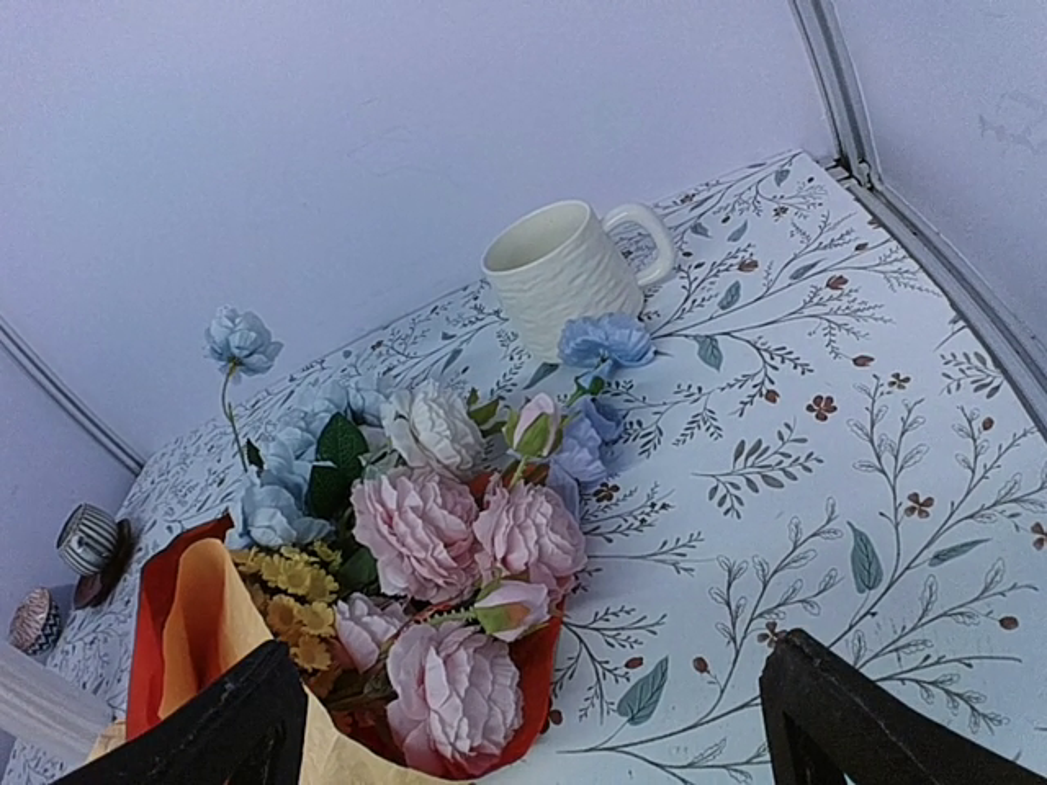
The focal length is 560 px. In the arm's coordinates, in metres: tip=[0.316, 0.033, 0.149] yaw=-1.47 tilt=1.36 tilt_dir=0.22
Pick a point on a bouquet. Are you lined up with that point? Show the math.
Bouquet: pixel (404, 540)
Spot straight below the gripper: (712, 775)
Error right in the image ~ -0.104 m
Error up in the image ~ 0.111 m
Image right, in the arm's axes = (cos(yaw), sin(yaw)) = (cos(-1.47), sin(-1.47)) = (0.101, -0.995)
Image up, in the arm's axes = (-sin(yaw), cos(yaw)) = (0.995, 0.101)
Move = error right * image right + error up * image up = -0.104 * (0.101, -0.995) + 0.111 * (0.995, 0.101) = (0.100, 0.115) m
New position = tip + move = (0.316, 0.033) + (0.100, 0.115) = (0.416, 0.148) m
Length of the move = sqrt(0.100**2 + 0.115**2) = 0.152 m
Lined up (within 0.02 m)? 0.152 >= 0.02, so no
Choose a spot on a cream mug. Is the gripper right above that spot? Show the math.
Cream mug: pixel (553, 269)
Spot straight below the gripper: (712, 775)
Error right in the image ~ -0.015 m
Error up in the image ~ 0.284 m
Image right, in the arm's axes = (cos(yaw), sin(yaw)) = (cos(-1.47), sin(-1.47)) = (0.101, -0.995)
Image up, in the arm's axes = (-sin(yaw), cos(yaw)) = (0.995, 0.101)
Move = error right * image right + error up * image up = -0.015 * (0.101, -0.995) + 0.284 * (0.995, 0.101) = (0.281, 0.044) m
New position = tip + move = (0.316, 0.033) + (0.281, 0.044) = (0.597, 0.077) m
Length of the move = sqrt(0.281**2 + 0.044**2) = 0.284 m
Lined up (within 0.02 m)? 0.284 >= 0.02, so no
